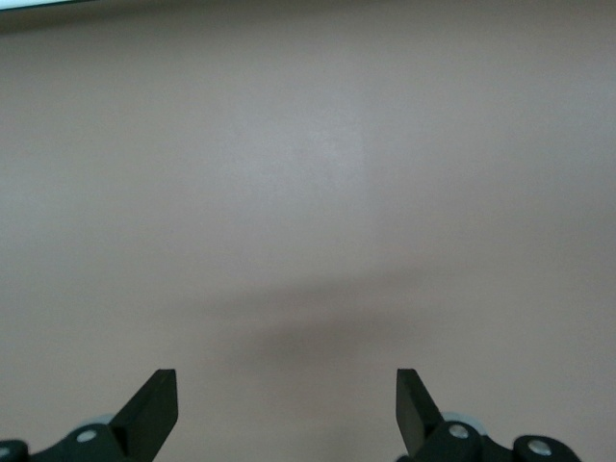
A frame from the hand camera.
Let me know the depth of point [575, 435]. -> 61.5cm
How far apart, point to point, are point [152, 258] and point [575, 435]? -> 75.4cm
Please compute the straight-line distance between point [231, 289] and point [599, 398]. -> 63.1cm
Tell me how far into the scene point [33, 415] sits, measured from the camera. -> 62.2cm
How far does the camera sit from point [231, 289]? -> 60.3cm
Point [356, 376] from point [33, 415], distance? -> 54.6cm
